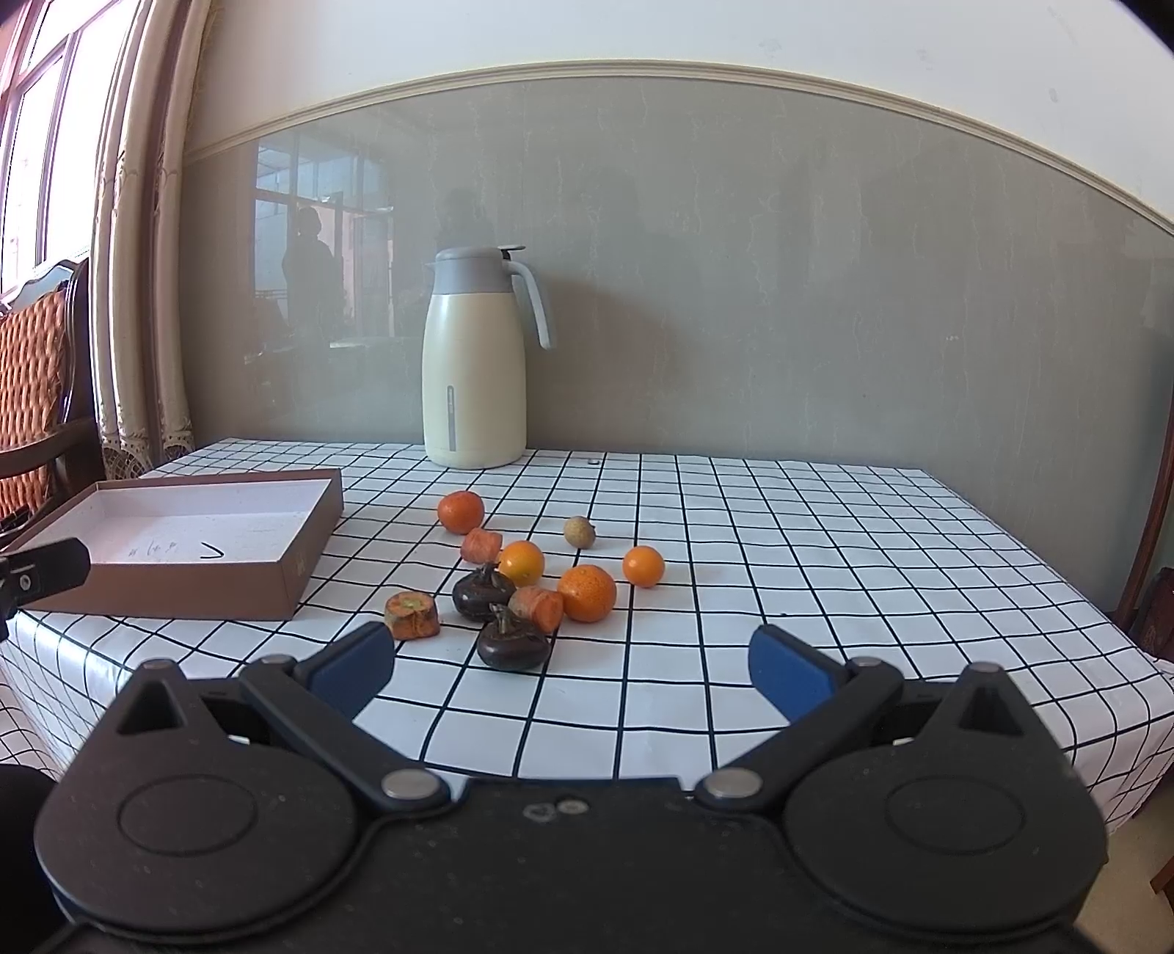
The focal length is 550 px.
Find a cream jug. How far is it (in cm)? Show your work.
Pixel: (475, 360)
Opposite edges: (421, 357), (524, 357)
Size in pixels = 524 - 421 = 103 px
Actual size ≈ 13.1 cm
Depth = focal length × actual size / size in pixels = 550 × 13.1 / 103 = 70.0 cm
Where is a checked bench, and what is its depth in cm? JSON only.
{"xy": [808, 558], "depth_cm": 45.6}
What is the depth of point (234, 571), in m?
0.33
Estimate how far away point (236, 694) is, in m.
0.07
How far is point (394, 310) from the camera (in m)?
0.76
